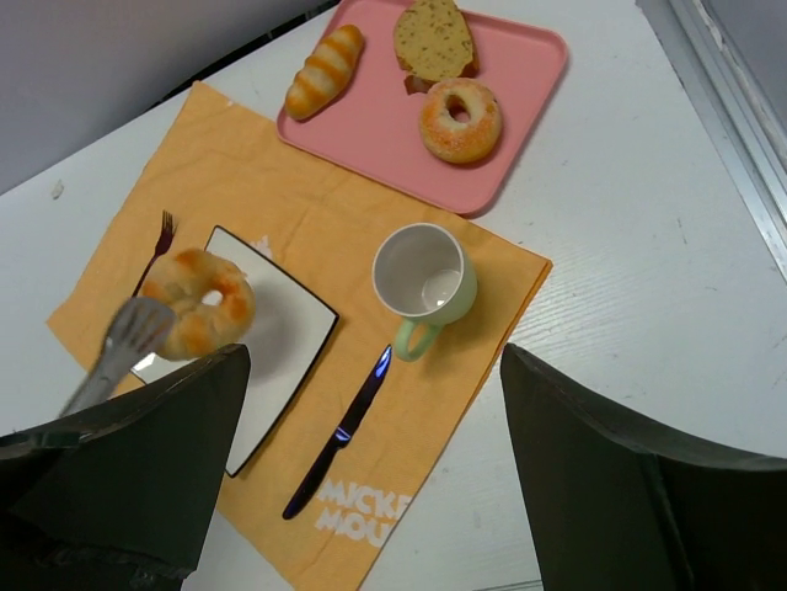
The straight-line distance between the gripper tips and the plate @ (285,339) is 40.9 cm.
